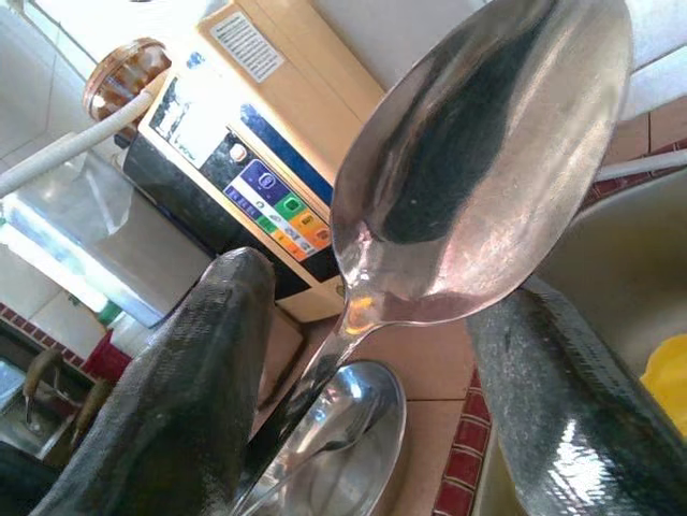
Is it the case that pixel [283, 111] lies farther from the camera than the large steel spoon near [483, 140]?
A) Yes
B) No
A)
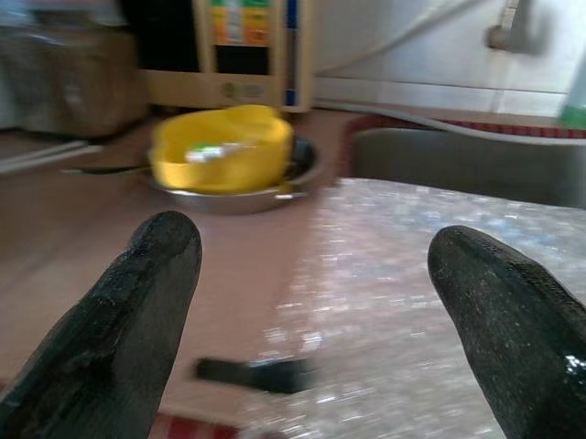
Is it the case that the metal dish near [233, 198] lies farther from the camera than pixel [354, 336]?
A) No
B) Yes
B)
